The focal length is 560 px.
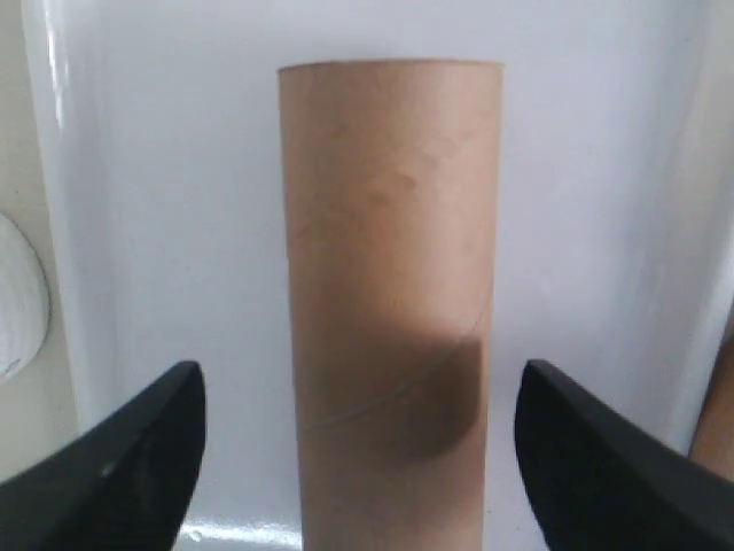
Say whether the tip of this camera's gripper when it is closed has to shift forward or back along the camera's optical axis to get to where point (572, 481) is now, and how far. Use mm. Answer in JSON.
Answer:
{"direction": "back", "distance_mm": 26}

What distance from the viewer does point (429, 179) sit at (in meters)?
0.10

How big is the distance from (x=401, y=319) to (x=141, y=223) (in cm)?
11.1

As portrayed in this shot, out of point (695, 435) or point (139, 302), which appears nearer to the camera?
point (695, 435)

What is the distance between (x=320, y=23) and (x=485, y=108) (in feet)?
0.21

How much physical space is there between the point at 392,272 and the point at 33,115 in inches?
5.37

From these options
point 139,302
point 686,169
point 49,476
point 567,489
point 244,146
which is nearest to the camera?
point 49,476

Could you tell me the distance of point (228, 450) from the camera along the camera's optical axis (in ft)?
0.66

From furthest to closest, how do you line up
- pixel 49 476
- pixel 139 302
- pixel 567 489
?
pixel 139 302 → pixel 567 489 → pixel 49 476

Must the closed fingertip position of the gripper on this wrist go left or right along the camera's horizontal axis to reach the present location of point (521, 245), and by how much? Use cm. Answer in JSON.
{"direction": "right", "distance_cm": 4.4}

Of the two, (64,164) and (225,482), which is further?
(225,482)

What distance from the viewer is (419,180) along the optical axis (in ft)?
0.33

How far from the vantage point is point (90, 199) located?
0.18 meters

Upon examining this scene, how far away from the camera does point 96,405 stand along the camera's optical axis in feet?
0.66

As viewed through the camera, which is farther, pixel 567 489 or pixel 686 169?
pixel 686 169

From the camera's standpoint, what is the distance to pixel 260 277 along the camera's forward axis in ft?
0.58

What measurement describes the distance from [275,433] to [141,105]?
11.4 cm

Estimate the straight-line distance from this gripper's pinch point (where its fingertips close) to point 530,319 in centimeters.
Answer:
6.6

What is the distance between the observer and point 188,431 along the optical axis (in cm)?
11.0

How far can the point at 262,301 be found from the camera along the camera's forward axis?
0.18m

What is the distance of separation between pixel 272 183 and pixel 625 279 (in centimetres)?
10.2

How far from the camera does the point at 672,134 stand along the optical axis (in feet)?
0.46

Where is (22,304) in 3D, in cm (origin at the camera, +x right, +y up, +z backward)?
(-11.4, -1.7, -19.0)

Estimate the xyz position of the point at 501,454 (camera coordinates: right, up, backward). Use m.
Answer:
(0.043, -0.064, -0.180)

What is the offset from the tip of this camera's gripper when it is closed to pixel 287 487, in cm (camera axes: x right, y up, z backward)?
(-2.7, -5.1, -8.2)

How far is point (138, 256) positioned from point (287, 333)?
54 mm

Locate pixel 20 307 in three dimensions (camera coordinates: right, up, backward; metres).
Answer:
(-0.115, -0.018, -0.190)
